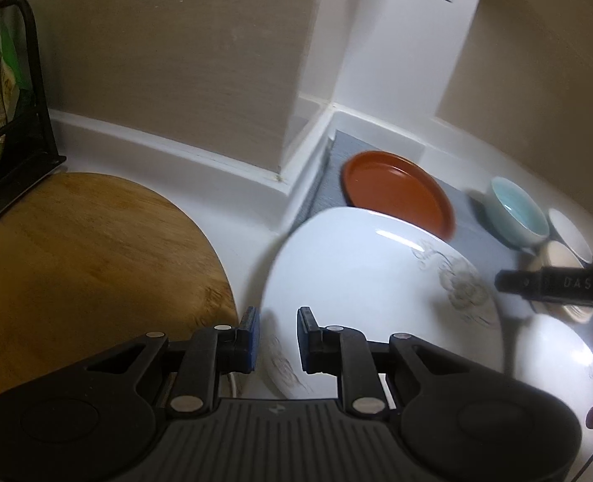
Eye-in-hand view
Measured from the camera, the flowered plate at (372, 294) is 11 inches away.
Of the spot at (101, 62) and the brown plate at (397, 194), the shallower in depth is the spot at (101, 62).
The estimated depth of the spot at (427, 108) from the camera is 15 inches.
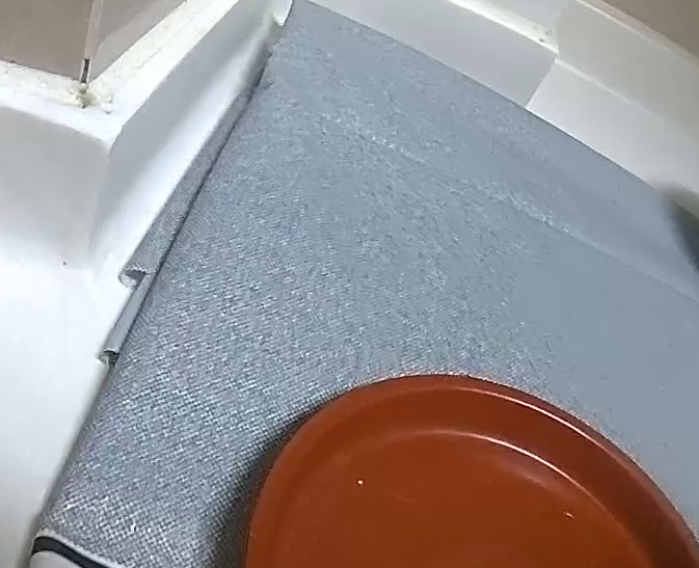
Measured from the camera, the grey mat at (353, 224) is 11 inches away.
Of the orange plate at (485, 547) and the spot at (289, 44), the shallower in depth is the orange plate at (485, 547).
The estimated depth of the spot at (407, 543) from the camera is 7 inches.
